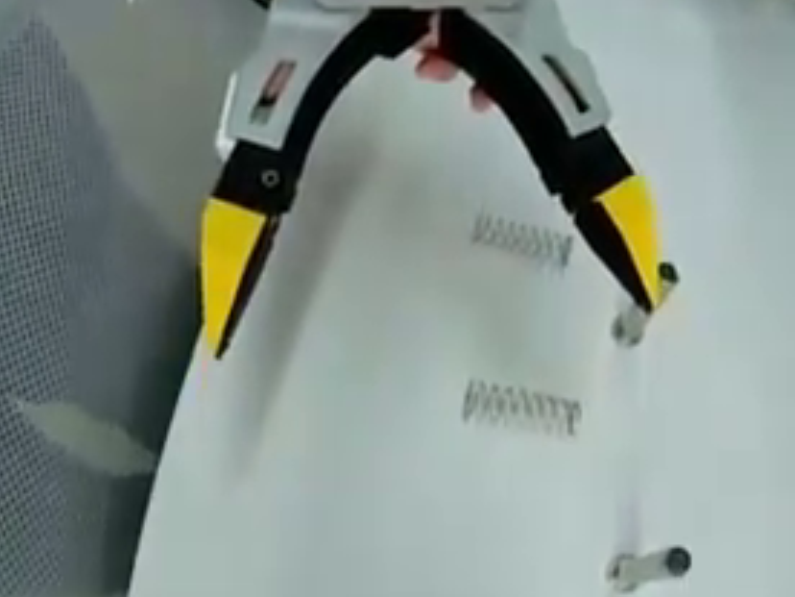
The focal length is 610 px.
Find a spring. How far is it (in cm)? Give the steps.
Pixel: (511, 408)
Opposite edges: (464, 399), (580, 419)
Size in the image = sqrt((580 - 464)^2 + (419 - 399)^2) = 118 px
True size: about 5.5 cm
Distance = focal length * true size / size in the image = 610 * 5.5 / 118 = 28.4 cm
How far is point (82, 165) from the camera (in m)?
0.233
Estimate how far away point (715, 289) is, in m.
0.318
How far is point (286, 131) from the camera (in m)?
0.176
